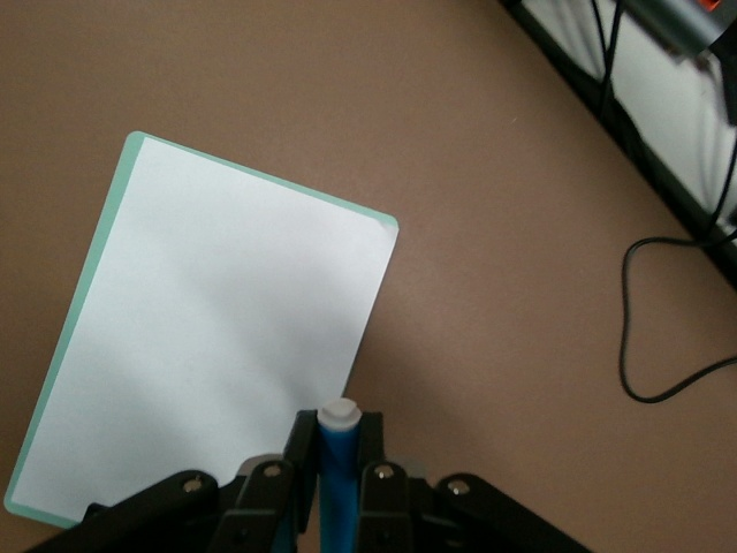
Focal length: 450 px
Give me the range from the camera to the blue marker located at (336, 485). Close to 6.0 in.
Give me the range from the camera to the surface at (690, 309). Close to 14.1 in.
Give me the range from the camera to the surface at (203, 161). Close to 13.5 in.
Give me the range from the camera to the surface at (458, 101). Close to 13.8 in.
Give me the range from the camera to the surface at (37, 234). Close to 13.4 in.
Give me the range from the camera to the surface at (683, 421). Close to 14.0 in.
